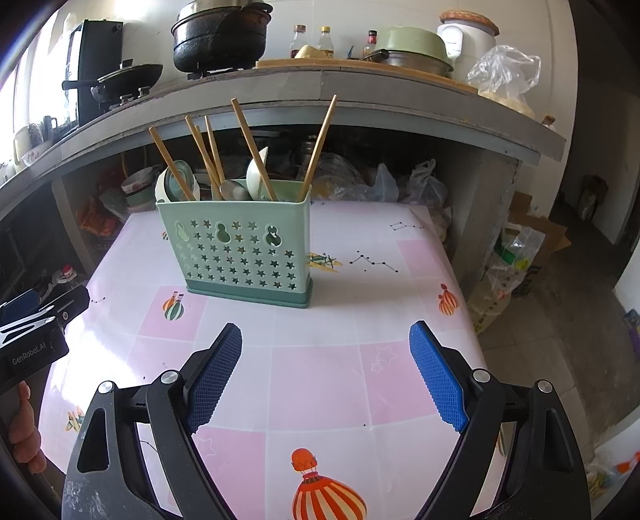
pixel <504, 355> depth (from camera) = 29.6 in.
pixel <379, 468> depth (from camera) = 6.2 in.
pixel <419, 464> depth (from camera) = 6.1 in.
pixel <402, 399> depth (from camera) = 8.4 in.
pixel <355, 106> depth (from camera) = 14.4 in.
